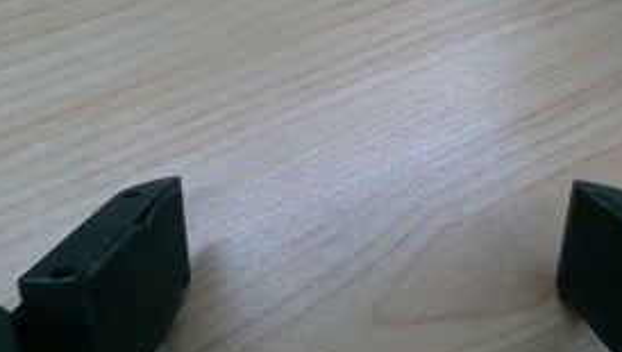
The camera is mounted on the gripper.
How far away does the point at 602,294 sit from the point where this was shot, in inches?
3.0 inches
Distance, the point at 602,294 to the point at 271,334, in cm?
5.9 centimetres
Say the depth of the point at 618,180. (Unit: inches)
4.4 inches
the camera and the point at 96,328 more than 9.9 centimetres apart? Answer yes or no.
no
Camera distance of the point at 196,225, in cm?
10.9 centimetres
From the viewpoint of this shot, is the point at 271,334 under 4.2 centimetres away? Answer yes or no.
no
